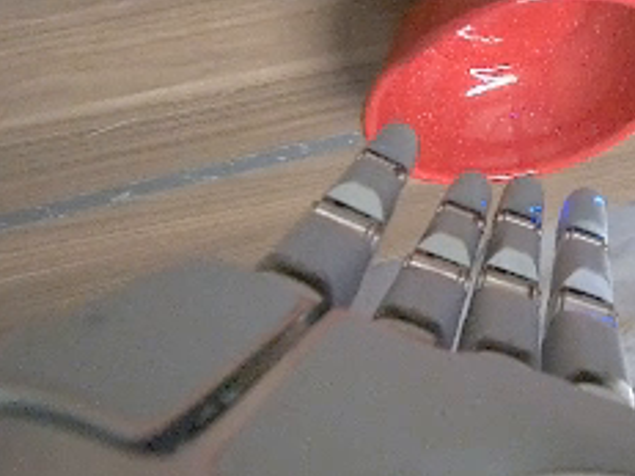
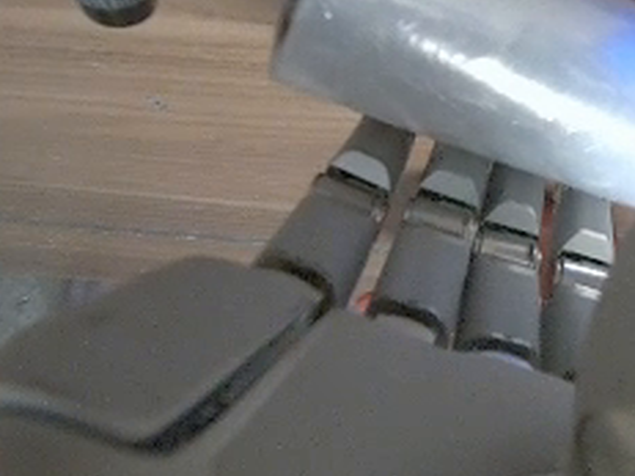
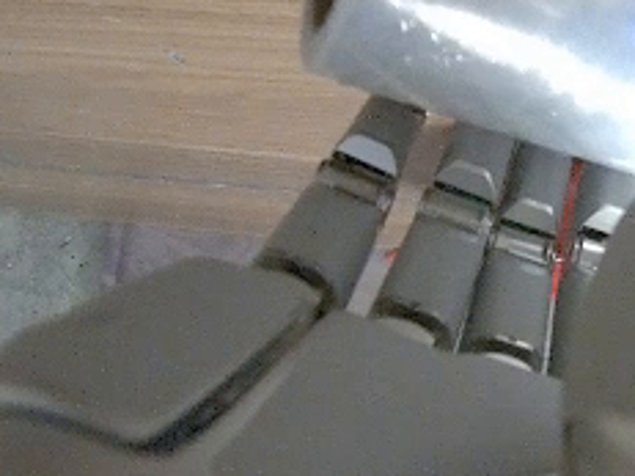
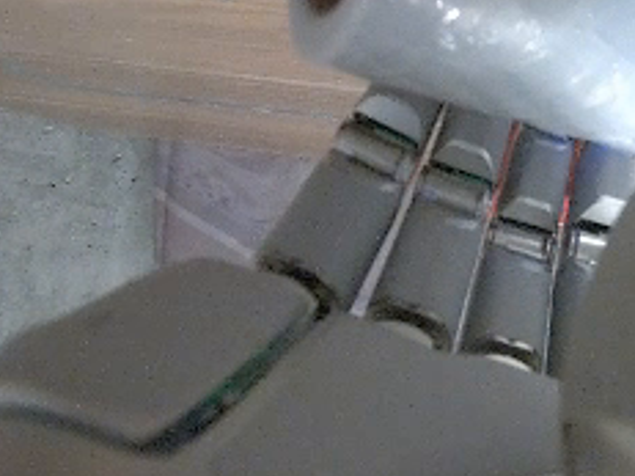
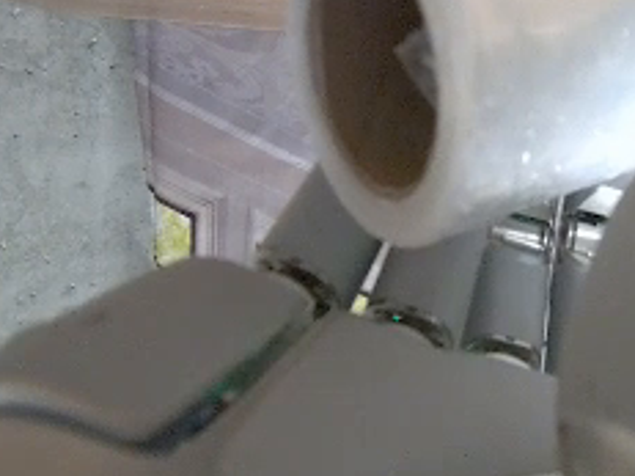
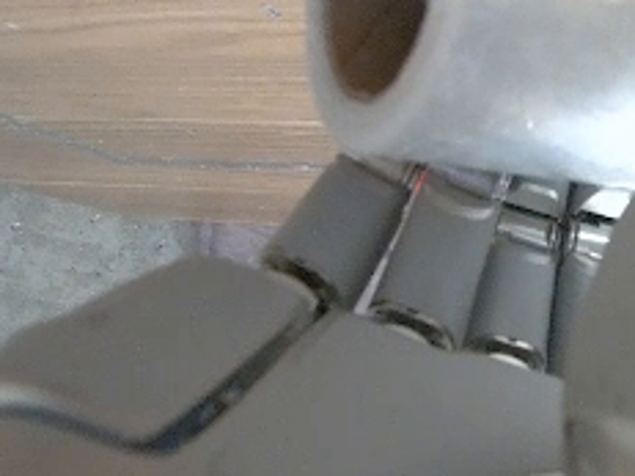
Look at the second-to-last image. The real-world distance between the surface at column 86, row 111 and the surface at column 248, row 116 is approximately 24 cm.
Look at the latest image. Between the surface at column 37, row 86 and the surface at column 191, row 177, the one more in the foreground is the surface at column 37, row 86.
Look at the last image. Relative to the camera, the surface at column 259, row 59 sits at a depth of 31 cm.
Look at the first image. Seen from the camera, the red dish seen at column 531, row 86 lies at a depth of 33 cm.
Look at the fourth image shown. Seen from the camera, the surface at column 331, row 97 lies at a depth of 38 cm.
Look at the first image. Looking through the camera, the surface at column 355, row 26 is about 31 cm away.
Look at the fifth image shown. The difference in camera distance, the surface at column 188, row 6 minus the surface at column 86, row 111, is -23 cm.
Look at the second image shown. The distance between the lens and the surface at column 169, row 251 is 58 cm.
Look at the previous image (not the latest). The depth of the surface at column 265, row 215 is 79 cm.
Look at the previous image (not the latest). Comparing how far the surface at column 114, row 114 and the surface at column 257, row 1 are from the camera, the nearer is the surface at column 257, row 1.
